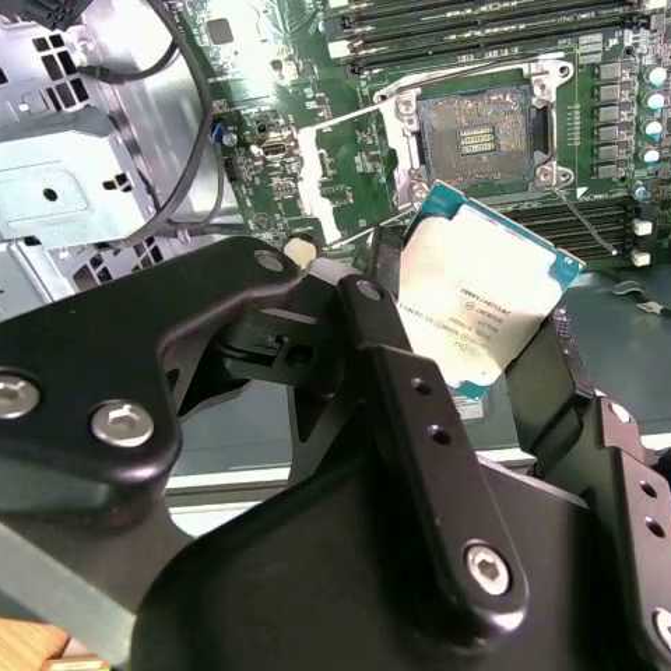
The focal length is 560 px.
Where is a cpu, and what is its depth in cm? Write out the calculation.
Position in the image: (481, 302)
Endpoints: (403, 250), (528, 342)
Span in pixels = √((528 − 403)² + (342 − 250)²) = 155 px
Actual span ≈ 4.2 cm
Depth = focal length × actual span / span in pixels = 560 × 4.2 / 155 = 15.2 cm
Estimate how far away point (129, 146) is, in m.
0.316
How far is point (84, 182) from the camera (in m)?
0.235
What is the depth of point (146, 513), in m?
0.063
